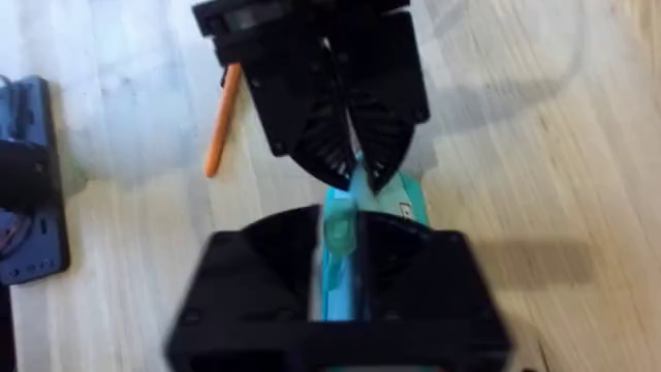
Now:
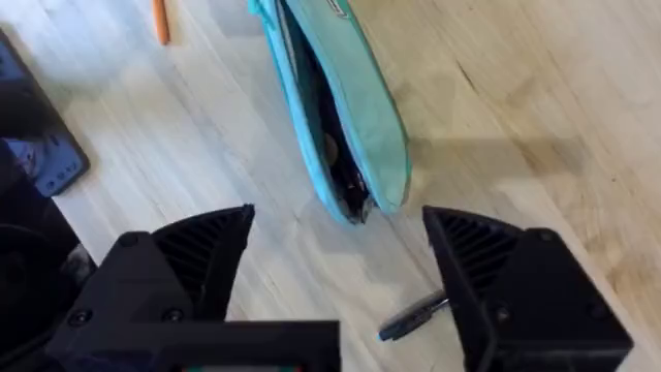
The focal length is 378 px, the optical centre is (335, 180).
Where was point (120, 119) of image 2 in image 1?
[125, 231]
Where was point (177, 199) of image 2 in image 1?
[146, 350]
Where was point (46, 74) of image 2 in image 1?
[71, 152]
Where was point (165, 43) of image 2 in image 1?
[210, 176]
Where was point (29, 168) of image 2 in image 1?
[2, 245]
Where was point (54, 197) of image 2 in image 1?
[13, 286]
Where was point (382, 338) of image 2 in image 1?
out of view
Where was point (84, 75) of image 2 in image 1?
[108, 169]
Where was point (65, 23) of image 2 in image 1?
[115, 109]
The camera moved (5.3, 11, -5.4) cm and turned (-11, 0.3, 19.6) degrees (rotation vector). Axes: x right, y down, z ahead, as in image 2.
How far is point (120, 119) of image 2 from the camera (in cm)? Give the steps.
Match in image 1: (125, 231)
Lens distortion: small
Without the rotation = (125, 231) rotated by (11, -0.3, -19.6) degrees = (144, 226)
Parallax in y = 226 - 119 = 107 px
Pixels from centre = 226 - 180 = 46 px
Depth = (focal length · move down - pixels from centre · move ahead) / parallax = (378 · 11 - 46 · (-5.4)) / 107 = (4158 - (-248.4)) / 107 = 4406.4 / 107 = 41.2 cm
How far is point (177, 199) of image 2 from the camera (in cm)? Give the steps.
Match in image 1: (146, 350)
Lens distortion: small
Without the rotation = (146, 350) rotated by (11, -0.3, -19.6) degrees = (209, 319)
Parallax in y = 319 - 199 = 120 px
Pixels from centre = 319 - 180 = 139 px
Depth = (focal length · move down - pixels from centre · move ahead) / parallax = (378 · 11 - 139 · (-5.4)) / 120 = (4158 - (-750.6)) / 120 = 4908.6 / 120 = 40.9 cm
